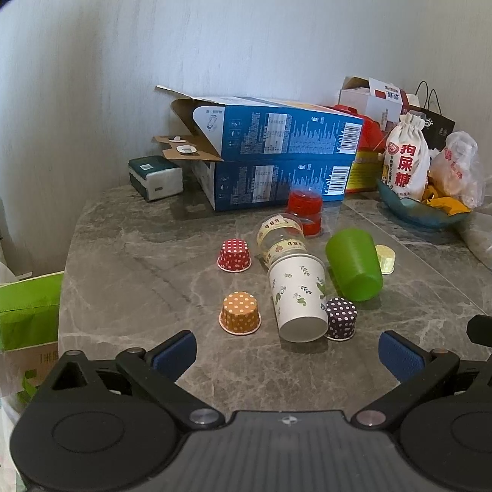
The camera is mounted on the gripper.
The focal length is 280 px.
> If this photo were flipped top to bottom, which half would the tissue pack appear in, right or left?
left
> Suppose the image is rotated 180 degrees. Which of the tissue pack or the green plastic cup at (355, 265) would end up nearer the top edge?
the green plastic cup
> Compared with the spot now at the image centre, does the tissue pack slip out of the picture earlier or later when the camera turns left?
later
